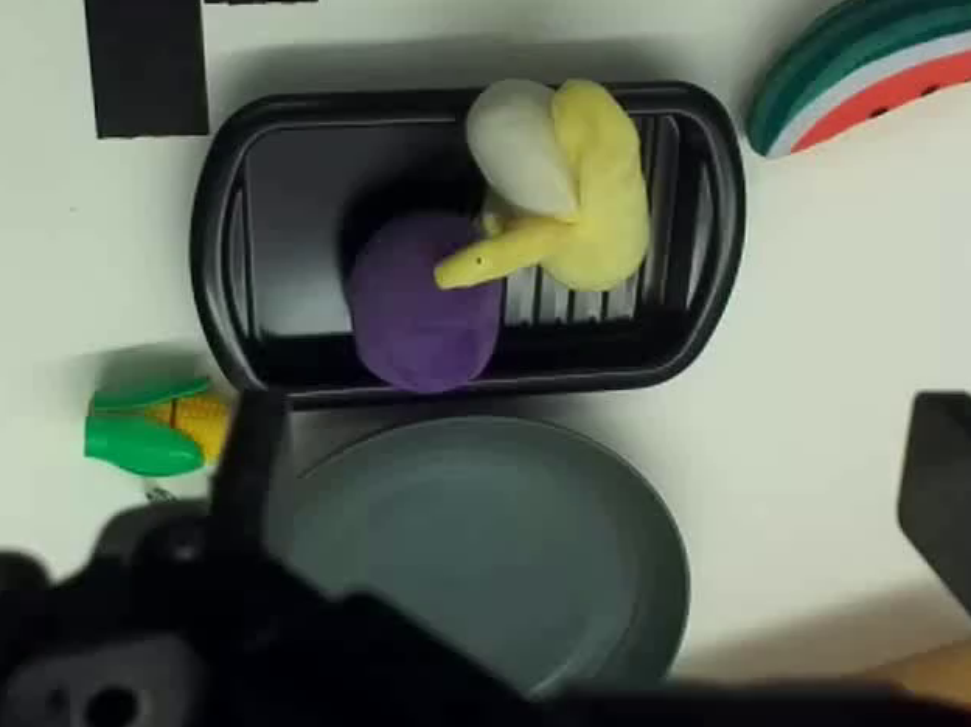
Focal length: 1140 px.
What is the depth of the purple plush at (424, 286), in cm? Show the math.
Real size ≈ 7.9 cm
Endpoints: (424, 213), (424, 392)
Size in the image = 392 - 213 = 179 px
Distance from the camera = focal length × real size / size in the image = 1140 × 7.9 / 179 = 50.3 cm
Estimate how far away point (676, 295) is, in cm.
55.2
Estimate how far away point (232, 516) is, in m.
0.123
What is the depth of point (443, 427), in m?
0.562
